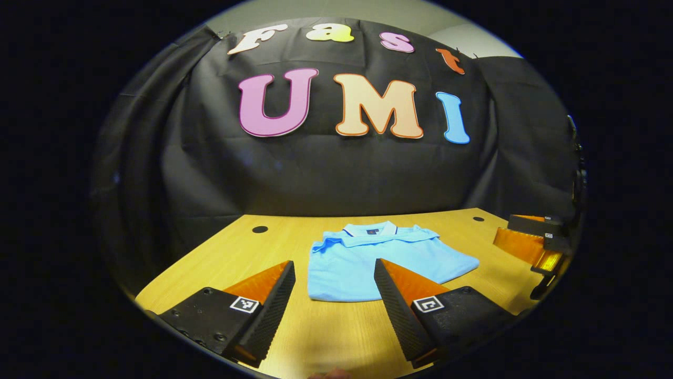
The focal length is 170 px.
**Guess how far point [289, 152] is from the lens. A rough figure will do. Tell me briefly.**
Point [289, 152] is at a depth of 55cm.

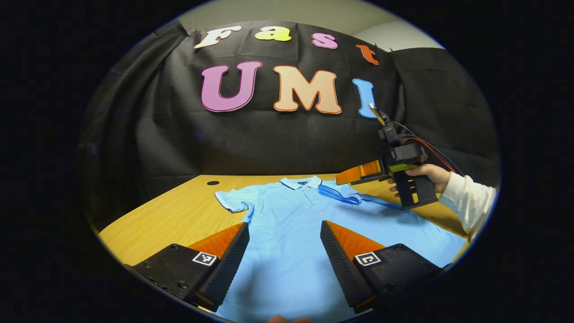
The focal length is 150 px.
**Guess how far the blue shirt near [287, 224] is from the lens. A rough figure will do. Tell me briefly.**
The blue shirt near [287, 224] is at a depth of 26cm.

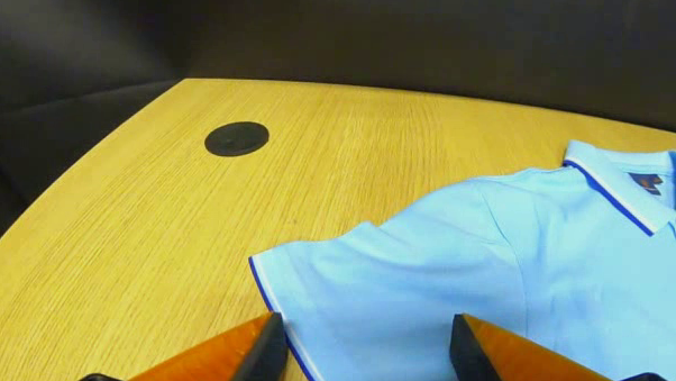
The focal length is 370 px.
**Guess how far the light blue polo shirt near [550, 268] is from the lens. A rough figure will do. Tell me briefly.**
The light blue polo shirt near [550, 268] is at a depth of 17cm.

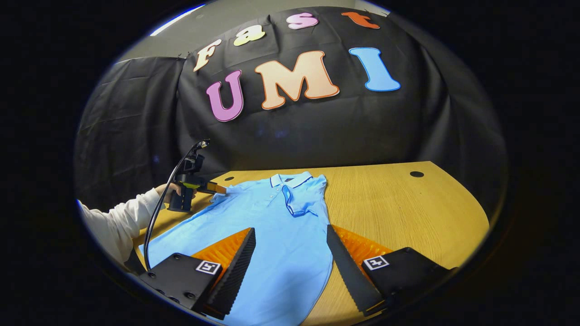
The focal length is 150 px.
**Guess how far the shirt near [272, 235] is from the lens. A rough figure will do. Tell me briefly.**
The shirt near [272, 235] is at a depth of 26cm.

